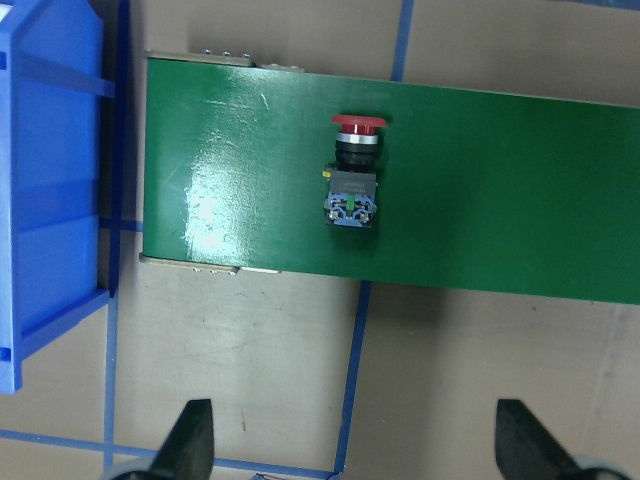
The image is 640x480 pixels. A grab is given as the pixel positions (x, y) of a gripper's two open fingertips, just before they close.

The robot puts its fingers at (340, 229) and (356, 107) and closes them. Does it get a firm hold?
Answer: Yes

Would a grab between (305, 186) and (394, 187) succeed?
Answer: Yes

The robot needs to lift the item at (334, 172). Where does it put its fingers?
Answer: [[349, 230], [359, 107]]

